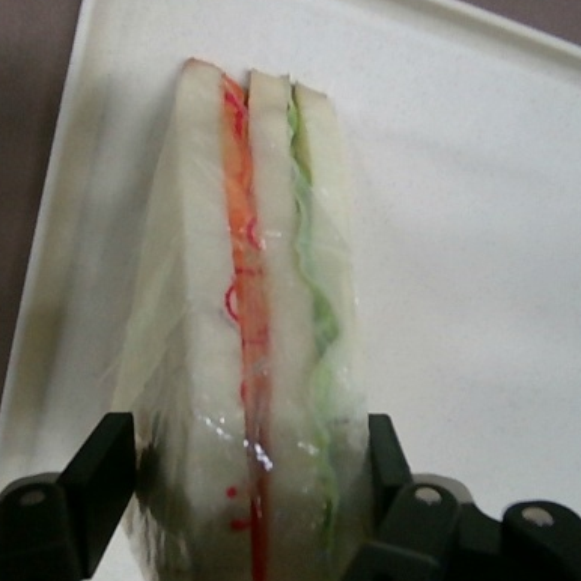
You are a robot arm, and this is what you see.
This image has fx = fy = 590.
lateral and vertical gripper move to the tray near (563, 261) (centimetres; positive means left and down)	[-11.7, -3.7]
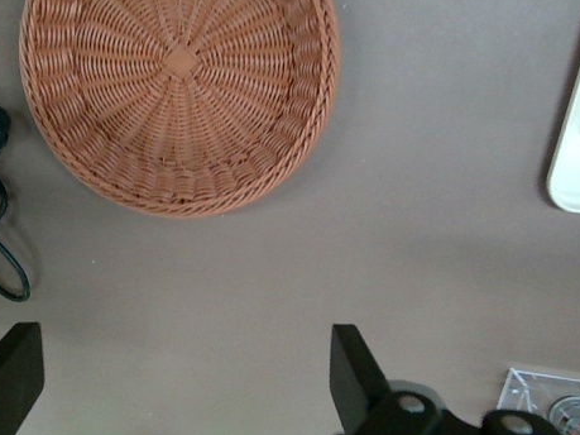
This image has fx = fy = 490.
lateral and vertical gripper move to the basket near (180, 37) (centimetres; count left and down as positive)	[3.2, -13.1]
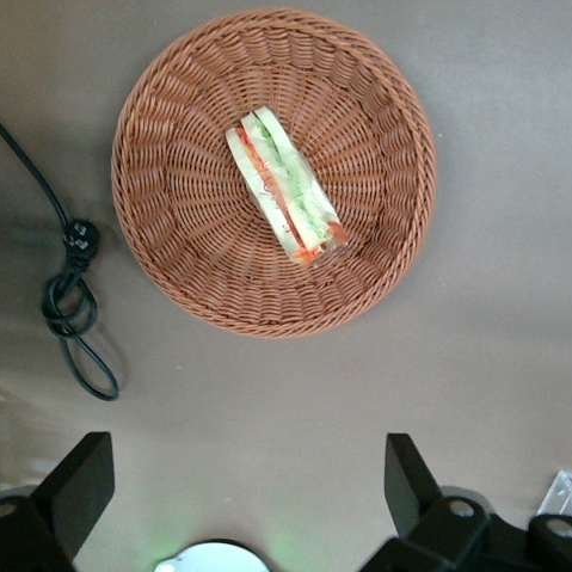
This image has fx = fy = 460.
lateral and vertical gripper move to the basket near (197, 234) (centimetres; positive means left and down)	[8.0, -5.7]
